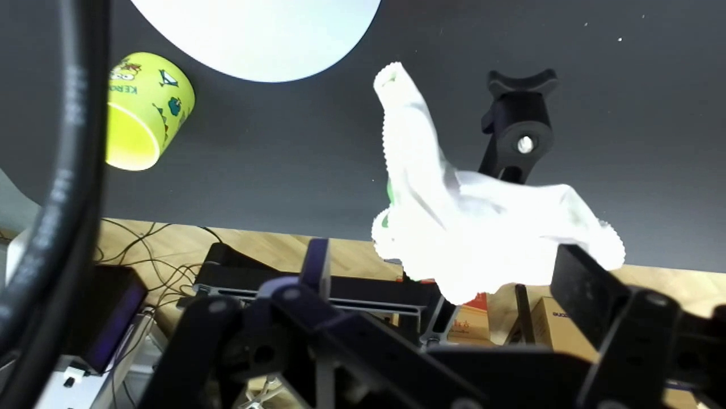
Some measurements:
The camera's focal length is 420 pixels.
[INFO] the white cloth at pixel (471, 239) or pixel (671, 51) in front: The white cloth at pixel (471, 239).
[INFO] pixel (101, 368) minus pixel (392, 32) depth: 1735 mm.
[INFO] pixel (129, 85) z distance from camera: 408 mm.
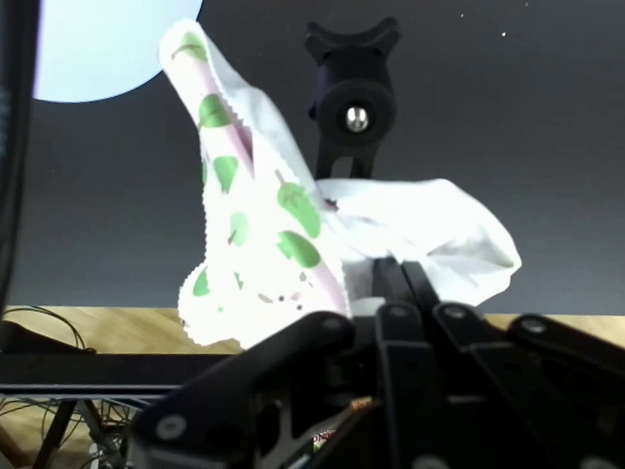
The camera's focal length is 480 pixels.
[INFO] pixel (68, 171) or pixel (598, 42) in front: Pixel (598, 42).
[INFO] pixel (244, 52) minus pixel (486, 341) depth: 260 mm.
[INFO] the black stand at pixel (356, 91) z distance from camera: 143 mm.
